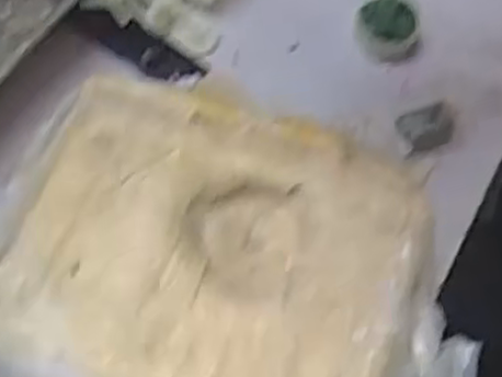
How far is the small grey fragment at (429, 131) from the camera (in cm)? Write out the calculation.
Edge pixels: (398, 136), (455, 116)
Actual span ≈ 3.1 cm
Apparent span = sqrt((455 - 398)^2 + (136 - 116)^2) = 60 px
Focal length ≈ 800 px
Depth = focal length * actual span / apparent span = 800 * 3.1 / 60 = 41.3 cm
